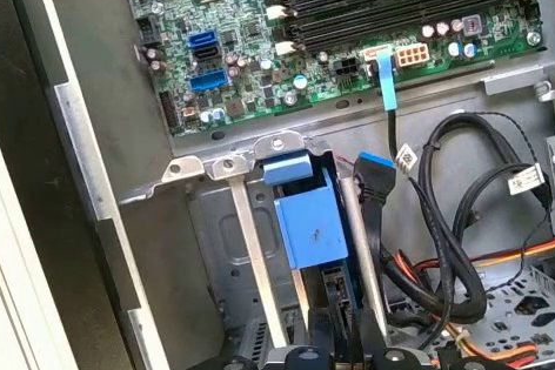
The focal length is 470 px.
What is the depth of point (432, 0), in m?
0.283
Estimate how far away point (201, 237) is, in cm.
32.5
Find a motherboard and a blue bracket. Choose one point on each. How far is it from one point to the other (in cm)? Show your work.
Motherboard: pixel (273, 12), depth ≈ 27.1 cm
Blue bracket: pixel (309, 220), depth ≈ 16.6 cm
Offset across the image ≈ 11.8 cm
Depth offset = 27.1 - 16.6 = 10.5 cm
Distance = √(offset across the image² + depth offset²) = √(11.8² + 10.5²) = 15.8 cm
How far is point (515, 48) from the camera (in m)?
0.294
